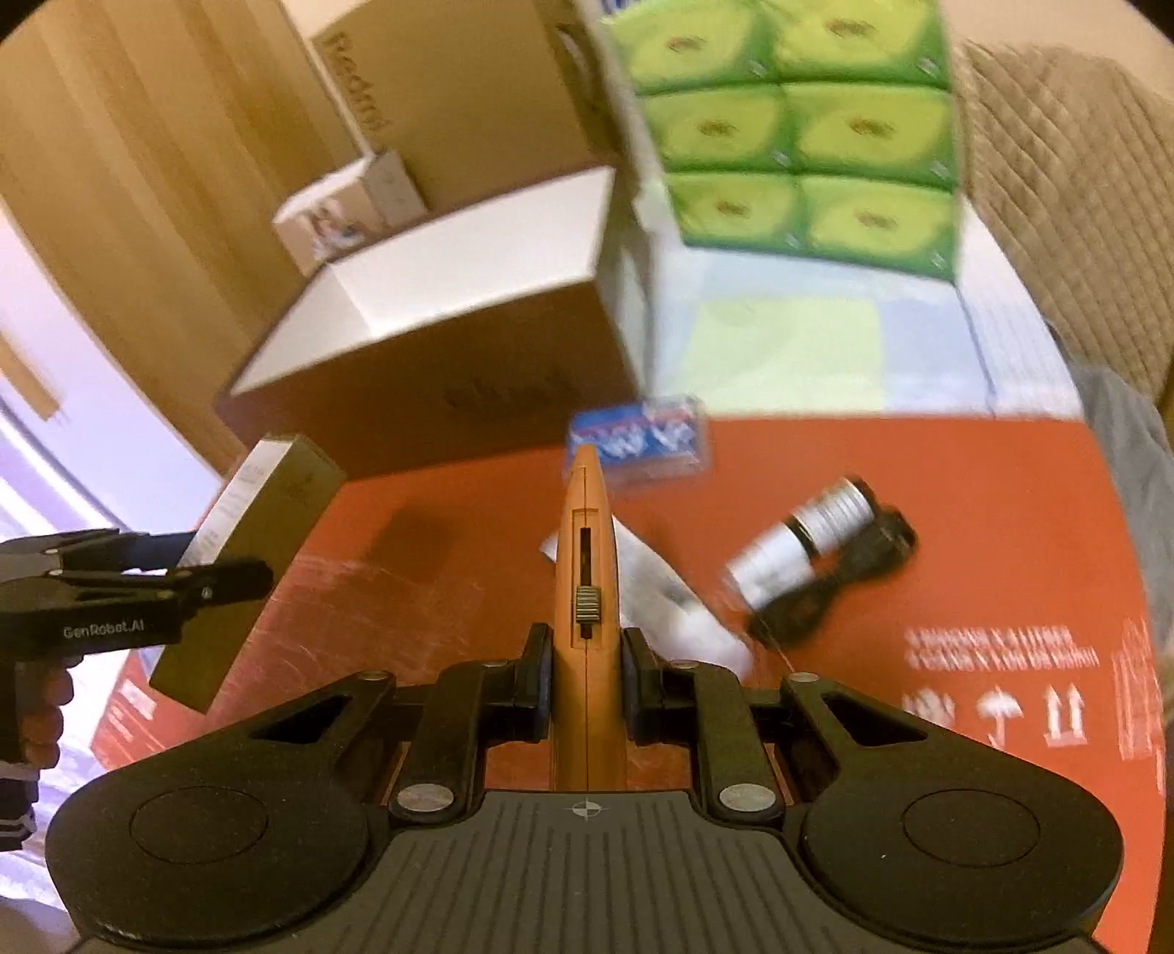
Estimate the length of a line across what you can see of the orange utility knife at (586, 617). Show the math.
Physical span ≈ 1.5 cm
Opposite edges: (553, 618), (618, 617)
Span in the image = sqrt((618 - 553)^2 + (618 - 617)^2) = 65 px
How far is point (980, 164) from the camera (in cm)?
40.0
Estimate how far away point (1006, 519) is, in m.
0.230
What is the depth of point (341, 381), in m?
0.341
